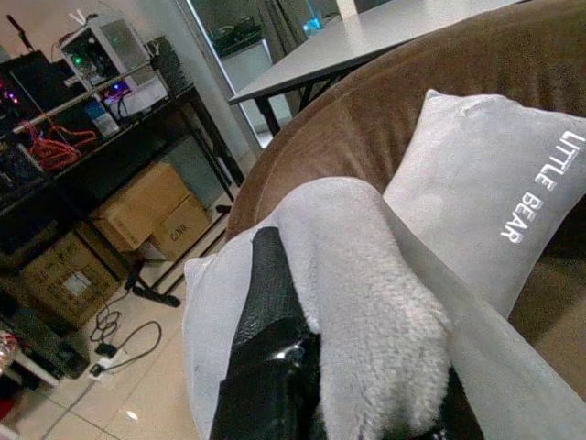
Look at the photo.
- Quick check: how far is the spot at pixel 430,112 from the spot at pixel 564,93 (inches)?
- approx. 7.1 inches
- How far from the camera would you say the spot at pixel 86,409 is (inches)?
- approx. 54.4 inches
- Is the spot at pixel 430,112 less than 50 inches out from the lens?
- yes
- Which is at less depth: the spot at pixel 140,378 or the spot at pixel 450,144?
- the spot at pixel 450,144
- How far is the spot at pixel 553,272 from where the picture was taken (inches)?
- approx. 23.1 inches
